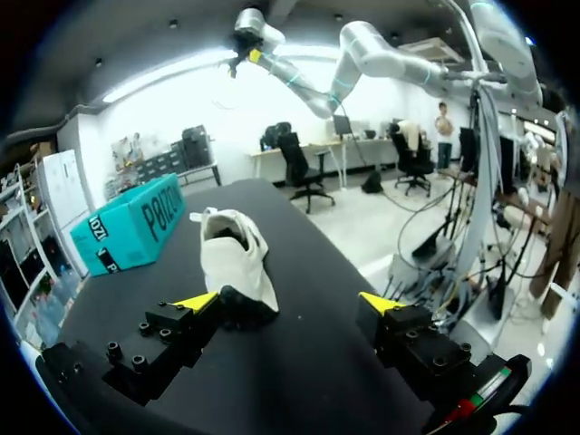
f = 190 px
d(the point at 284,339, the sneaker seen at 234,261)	0.11 meters
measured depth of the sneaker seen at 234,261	0.19 meters
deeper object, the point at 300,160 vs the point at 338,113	The point at 338,113
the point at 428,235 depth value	1.58 meters
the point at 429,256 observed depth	0.84 meters
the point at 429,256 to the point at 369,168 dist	3.38 meters
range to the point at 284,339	0.20 meters
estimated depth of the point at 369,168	3.79 meters
